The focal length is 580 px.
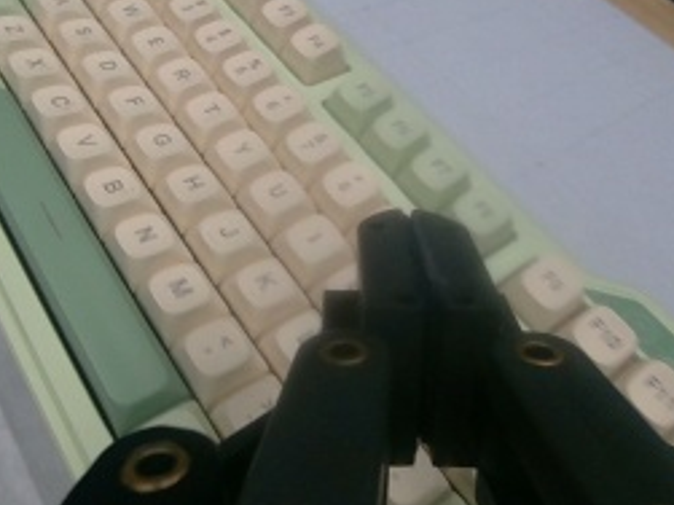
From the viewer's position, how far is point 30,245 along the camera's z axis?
14.6 cm

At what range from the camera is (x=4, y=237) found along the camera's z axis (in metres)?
0.154

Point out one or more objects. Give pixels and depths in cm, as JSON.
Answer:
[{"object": "keyboard", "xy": [124, 192], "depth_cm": 15.8}]

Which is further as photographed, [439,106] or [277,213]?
[439,106]

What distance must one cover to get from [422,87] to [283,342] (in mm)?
160

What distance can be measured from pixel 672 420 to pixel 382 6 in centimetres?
23.3

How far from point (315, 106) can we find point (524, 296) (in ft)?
0.299

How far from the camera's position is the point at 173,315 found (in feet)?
0.461

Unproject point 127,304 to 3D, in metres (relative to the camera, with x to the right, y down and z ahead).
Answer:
(-0.051, 0.013, 0.142)

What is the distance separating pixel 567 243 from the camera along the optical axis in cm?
21.9

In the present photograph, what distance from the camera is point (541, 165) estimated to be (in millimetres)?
242

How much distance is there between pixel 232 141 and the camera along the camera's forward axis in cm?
17.4

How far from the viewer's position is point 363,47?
0.267 m

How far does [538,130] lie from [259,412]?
188 mm

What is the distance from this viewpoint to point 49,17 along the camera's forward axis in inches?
7.64

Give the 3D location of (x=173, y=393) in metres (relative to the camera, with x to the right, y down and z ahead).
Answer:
(-0.037, 0.032, 0.132)

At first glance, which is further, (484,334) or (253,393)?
(253,393)

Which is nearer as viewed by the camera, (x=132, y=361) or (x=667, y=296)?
(x=132, y=361)
